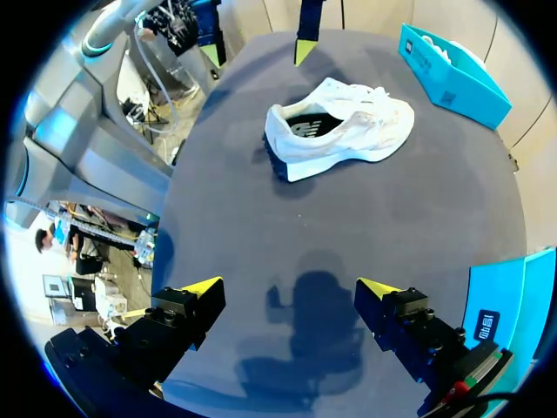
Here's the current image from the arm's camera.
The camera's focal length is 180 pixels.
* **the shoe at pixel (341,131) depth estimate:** 21.9 cm
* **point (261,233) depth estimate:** 29.1 cm
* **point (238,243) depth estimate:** 29.3 cm
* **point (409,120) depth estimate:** 25.1 cm
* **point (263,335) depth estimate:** 24.4 cm
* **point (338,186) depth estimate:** 29.0 cm
